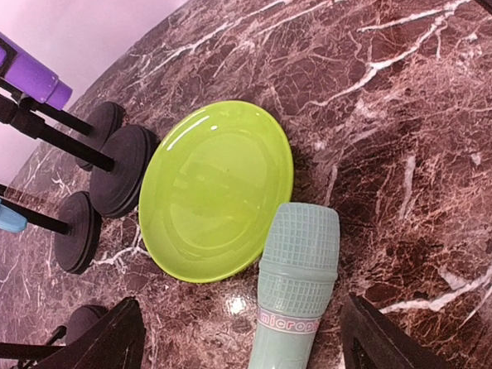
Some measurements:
Question: What advance is still needed to bring the fingertips level with the mint microphone @ <297, 275>? Report lengths in meters. A rough figure will do. Answer in a sentence.
Answer: To be level with the mint microphone @ <297, 275>, the gripper must still advance 0.04 m.

Question: Please say whether the green plate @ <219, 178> lies to the right of the robot's hand.
Answer: no

Question: Need depth of the green plate from the camera. Report lengths in meters. A rough figure will do. Answer in a sentence.
Answer: The scene depth at the green plate is 0.23 m.

Question: L/R offset to the mint microphone @ <297, 275> from the tips? Report lengths in meters. A rough figure will do. Answer in a sentence.
Answer: The left/right gap between the gripper fingers and the mint microphone @ <297, 275> measures 0.03 m to the right.

